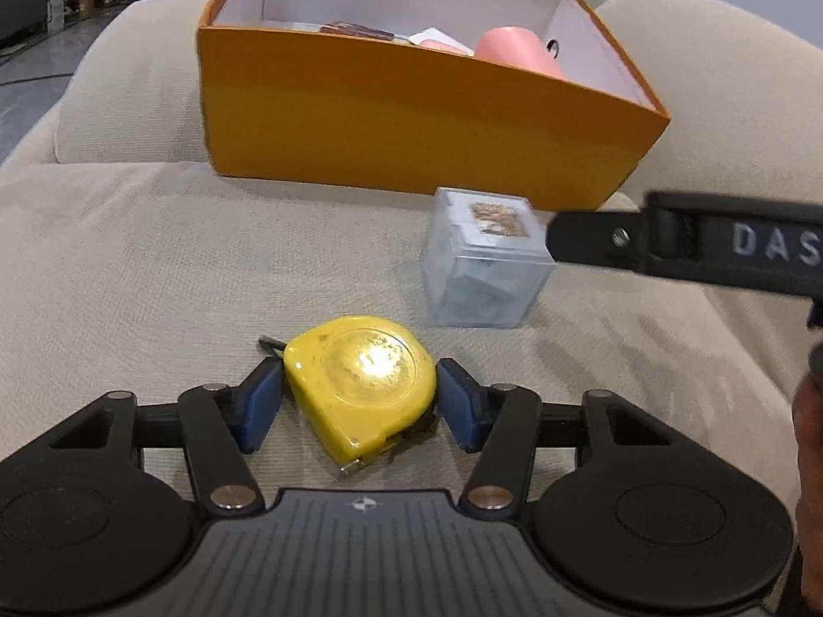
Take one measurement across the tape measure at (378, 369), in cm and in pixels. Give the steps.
Real size ≈ 4.4 cm
Edge pixels: (306, 415), (421, 343)
Size in pixels = √((421 - 306)² + (415 - 343)²) = 136 px
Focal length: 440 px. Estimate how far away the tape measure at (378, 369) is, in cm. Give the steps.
Distance = focal length · real size / size in pixels = 440 · 4.4 / 136 = 14.2 cm
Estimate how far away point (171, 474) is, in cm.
12.7
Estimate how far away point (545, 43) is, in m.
0.393
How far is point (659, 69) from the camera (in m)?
0.401
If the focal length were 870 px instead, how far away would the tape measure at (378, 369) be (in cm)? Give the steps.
Distance = focal length · real size / size in pixels = 870 · 4.4 / 136 = 28.1 cm
